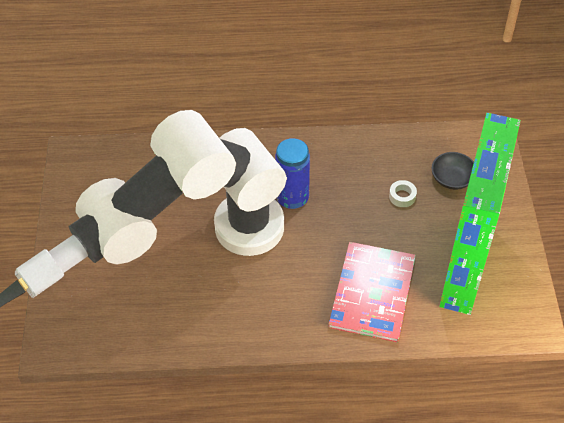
**Question:** So how far away from us is the bowl at pixel (452, 170) in this picture? Roughly is fine.
**Answer:** ~1.9 metres

**Question:** is the spot at pixel (211, 118) closer than 4.6 metres to the camera
(Y/N)
**Answer:** Y

**Question:** Find the distance between the book at pixel (372, 292) and the camera. Roughly is fine.
**Answer:** ~1.8 metres

